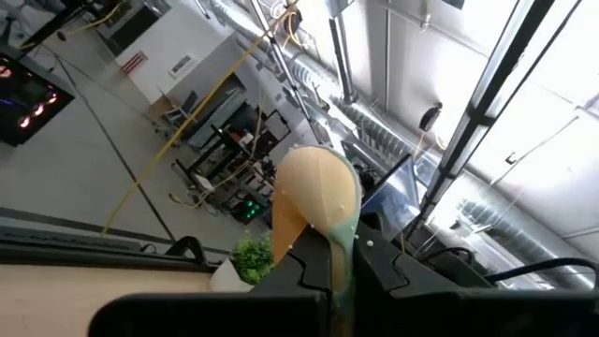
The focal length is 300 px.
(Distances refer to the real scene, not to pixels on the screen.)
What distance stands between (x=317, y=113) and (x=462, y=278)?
5.12m

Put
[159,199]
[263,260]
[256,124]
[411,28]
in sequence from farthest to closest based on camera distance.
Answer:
[256,124], [159,199], [411,28], [263,260]

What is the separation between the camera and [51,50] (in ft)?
12.69

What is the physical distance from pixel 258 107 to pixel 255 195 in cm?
155.7

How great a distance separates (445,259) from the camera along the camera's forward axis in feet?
0.90

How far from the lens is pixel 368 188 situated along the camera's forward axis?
1192mm

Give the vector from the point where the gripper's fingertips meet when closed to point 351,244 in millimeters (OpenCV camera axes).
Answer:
(3, 1, -26)

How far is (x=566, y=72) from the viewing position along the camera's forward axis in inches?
84.42

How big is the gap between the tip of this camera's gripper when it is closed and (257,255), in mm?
526

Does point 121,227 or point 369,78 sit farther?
point 369,78

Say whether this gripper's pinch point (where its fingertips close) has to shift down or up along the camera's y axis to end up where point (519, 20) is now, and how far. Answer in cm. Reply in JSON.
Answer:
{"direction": "up", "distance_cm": 72.3}

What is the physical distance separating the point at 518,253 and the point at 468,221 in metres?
0.65

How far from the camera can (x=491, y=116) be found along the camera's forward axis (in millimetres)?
1936

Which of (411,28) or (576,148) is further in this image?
(411,28)

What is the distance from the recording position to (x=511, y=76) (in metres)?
1.64

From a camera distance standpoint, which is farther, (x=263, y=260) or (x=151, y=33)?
(x=151, y=33)

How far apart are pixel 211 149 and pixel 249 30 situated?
220.1 centimetres

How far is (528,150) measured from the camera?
9.478ft

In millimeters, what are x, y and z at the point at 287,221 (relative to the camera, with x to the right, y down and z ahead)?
(-5, 18, 108)

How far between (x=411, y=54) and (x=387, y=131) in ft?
4.15

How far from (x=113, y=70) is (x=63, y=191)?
167.83 inches

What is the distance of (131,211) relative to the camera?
260.9 centimetres

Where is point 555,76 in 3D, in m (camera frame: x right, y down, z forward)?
(1.877, -0.706, 2.222)

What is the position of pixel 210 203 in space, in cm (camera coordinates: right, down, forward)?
(-138.4, 48.1, 456.9)

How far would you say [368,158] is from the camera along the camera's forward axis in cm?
500.2

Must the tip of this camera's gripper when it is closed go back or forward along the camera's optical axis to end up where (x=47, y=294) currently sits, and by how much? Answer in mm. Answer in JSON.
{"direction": "forward", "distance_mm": 210}

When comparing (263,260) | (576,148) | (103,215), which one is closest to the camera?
(263,260)
